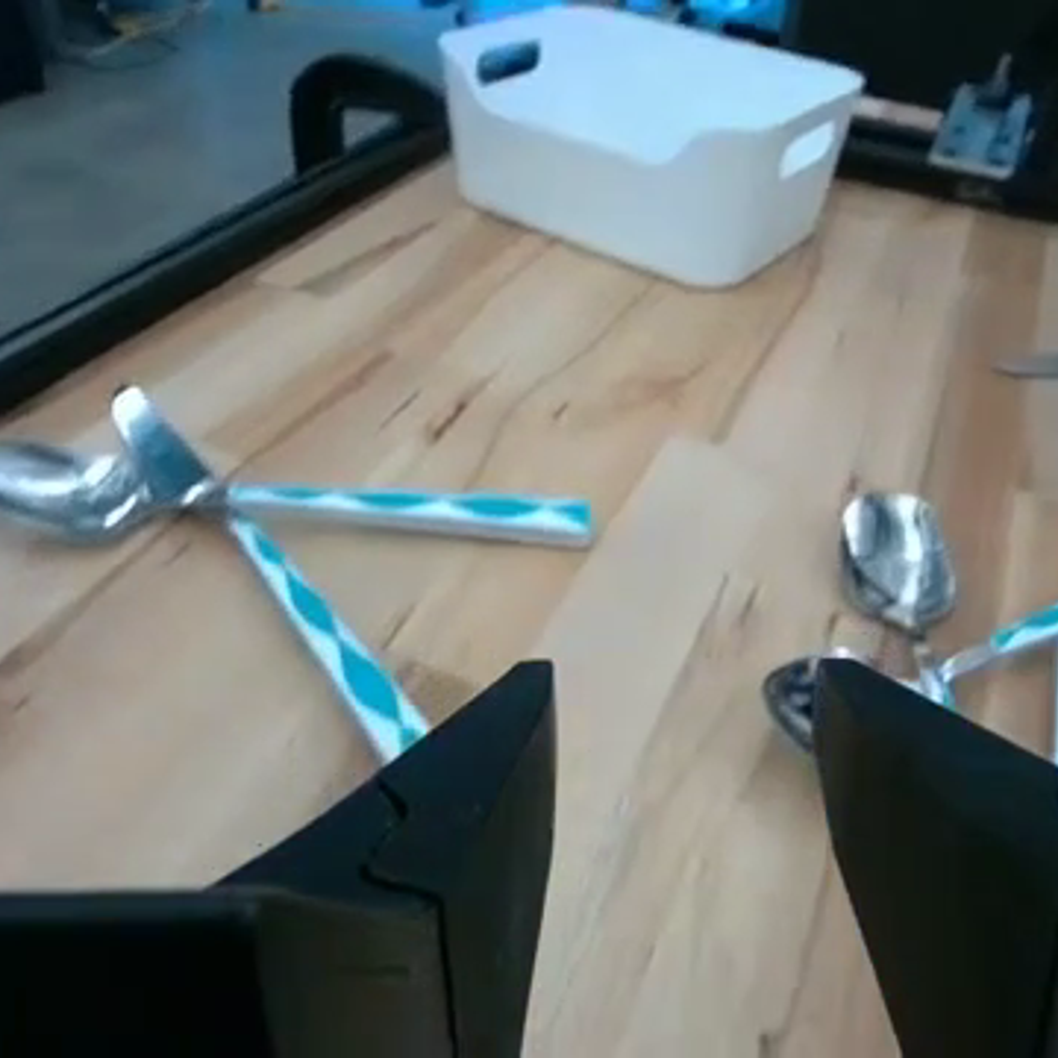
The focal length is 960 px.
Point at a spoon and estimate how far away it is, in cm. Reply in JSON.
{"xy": [894, 556], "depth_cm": 30.5}
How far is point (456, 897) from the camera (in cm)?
6.0
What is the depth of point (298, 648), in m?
0.28
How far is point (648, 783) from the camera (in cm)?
25.3
